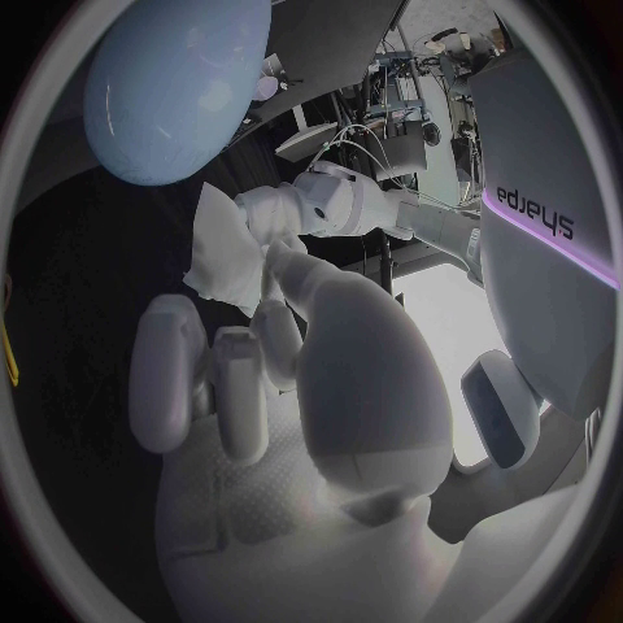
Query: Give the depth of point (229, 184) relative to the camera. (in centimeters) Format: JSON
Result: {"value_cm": 100.4}
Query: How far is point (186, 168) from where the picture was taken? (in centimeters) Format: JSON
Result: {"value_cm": 12.0}
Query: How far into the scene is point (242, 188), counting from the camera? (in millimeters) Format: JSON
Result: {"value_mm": 1172}
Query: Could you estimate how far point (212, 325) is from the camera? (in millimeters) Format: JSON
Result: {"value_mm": 763}
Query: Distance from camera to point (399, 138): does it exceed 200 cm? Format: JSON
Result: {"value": false}
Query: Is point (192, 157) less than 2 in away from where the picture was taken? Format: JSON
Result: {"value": false}
